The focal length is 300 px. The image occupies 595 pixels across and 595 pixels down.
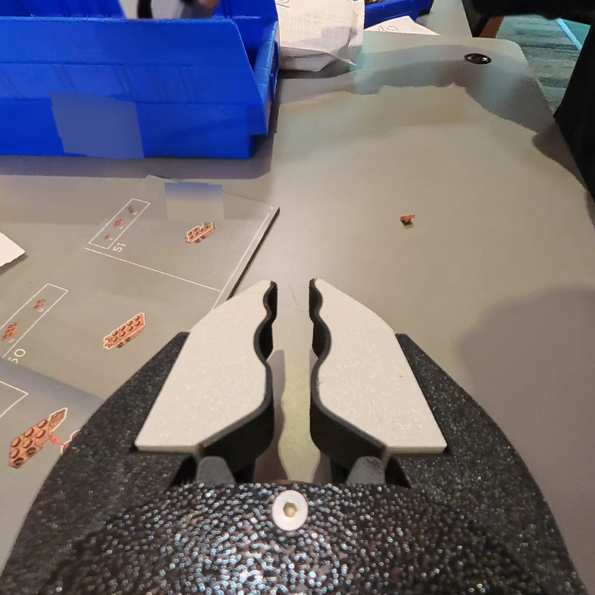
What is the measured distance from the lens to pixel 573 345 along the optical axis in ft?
0.610

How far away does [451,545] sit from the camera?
1.73 inches

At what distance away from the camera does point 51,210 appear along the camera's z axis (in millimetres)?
248

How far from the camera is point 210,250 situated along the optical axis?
0.223m

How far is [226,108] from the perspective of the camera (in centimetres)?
24.6

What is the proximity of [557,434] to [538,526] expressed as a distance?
5.86 inches

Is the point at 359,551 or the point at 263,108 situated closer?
the point at 359,551

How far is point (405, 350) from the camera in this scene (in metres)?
0.087

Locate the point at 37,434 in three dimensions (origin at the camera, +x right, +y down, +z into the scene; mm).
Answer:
(-110, 58, 121)

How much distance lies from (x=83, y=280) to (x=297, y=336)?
0.509 feet

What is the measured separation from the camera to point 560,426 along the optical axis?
159 millimetres

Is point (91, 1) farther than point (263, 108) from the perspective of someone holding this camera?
Yes

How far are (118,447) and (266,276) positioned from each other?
16.1 centimetres

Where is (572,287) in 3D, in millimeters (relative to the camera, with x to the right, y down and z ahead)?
(192, -6, 210)

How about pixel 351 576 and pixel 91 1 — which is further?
pixel 91 1

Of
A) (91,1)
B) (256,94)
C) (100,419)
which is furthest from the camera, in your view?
(91,1)

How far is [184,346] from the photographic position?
0.286 feet

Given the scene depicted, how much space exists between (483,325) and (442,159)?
18.2 centimetres

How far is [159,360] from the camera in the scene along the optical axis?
0.082 meters

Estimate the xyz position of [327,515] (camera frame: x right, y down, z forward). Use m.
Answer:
(0.005, 0.036, 0.047)

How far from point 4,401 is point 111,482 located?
12.2 cm

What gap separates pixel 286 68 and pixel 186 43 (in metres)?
0.229

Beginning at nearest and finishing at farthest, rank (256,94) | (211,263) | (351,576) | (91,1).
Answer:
(351,576)
(211,263)
(256,94)
(91,1)
